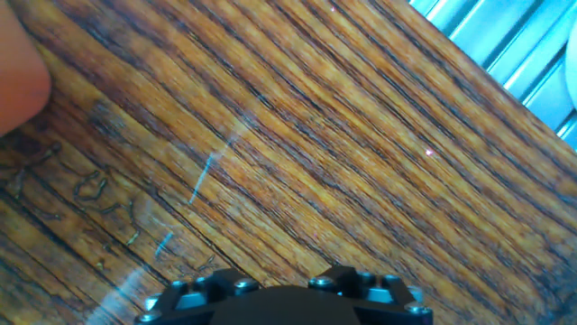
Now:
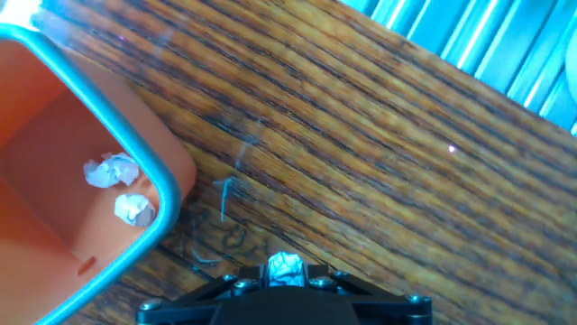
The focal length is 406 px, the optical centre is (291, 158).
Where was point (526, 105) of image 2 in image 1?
[507, 89]
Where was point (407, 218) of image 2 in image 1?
[324, 202]
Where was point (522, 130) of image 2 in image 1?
[494, 117]
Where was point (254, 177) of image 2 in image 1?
[130, 111]
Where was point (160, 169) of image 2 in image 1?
out of view
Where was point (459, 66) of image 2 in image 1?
[429, 16]
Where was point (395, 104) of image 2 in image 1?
[336, 52]
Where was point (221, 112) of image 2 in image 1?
[98, 15]
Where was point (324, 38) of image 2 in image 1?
out of view
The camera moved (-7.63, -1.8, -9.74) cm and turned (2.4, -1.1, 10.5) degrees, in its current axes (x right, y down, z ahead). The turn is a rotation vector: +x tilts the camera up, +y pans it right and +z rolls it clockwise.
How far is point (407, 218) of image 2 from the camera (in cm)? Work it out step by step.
Match in image 1: (324, 202)
Lens distortion: small
Corrected for the turn = (324, 202) rotated by (-2.4, 1.1, -10.5) degrees = (341, 212)
Shift in x = 341 − 407 = -66 px
Pixels from centre = 341 − 291 = 50 px
Depth = (focal length × move right − pixels from centre × move ahead) / shift = (406 × (-7.63) − 50 × (-9.74)) / (-66) = (-3097.78 − (-487)) / (-66) = -2610.78 / (-66) = 39.6 cm
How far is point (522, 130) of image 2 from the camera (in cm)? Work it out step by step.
Match in image 1: (494, 117)
Lens distortion: small
Corrected for the turn = (494, 117) rotated by (-2.4, 1.1, -10.5) degrees = (493, 97)
Shift in y = 97 − 130 = -33 px
Pixels from centre = 97 − 158 = -61 px
Depth = (focal length × move down − pixels from centre × move ahead) / shift = (406 × (-1.8) − (-61) × (-9.74)) / (-33) = (-730.8 − 594.14) / (-33) = -1324.94 / (-33) = 40.1 cm
